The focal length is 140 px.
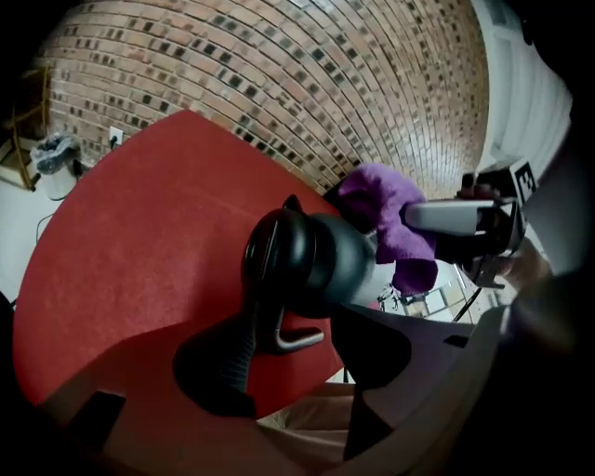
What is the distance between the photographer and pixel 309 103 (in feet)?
1.60

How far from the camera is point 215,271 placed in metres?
0.15

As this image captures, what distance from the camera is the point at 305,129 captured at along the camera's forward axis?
590 mm

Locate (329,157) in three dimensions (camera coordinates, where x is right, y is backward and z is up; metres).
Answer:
(0.212, -0.734, 0.432)

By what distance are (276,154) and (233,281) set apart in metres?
0.70

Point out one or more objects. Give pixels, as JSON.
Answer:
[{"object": "kettle", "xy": [306, 253]}, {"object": "cloth", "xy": [385, 209]}]

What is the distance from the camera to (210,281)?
0.14 meters

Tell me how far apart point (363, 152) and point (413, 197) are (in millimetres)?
826

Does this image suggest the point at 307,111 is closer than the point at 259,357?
No

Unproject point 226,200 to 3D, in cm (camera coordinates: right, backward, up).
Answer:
(-11.4, -22.4, 5.5)

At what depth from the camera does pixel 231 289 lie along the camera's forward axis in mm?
157

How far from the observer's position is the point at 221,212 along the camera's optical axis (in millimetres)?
205

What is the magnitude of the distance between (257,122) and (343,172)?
1.932ft

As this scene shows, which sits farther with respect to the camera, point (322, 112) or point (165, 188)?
point (322, 112)

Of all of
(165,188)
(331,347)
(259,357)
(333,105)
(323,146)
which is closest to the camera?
(259,357)

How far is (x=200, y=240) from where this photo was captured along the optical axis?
0.16 meters

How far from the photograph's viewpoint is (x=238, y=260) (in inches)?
7.30

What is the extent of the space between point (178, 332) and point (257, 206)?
23.7cm
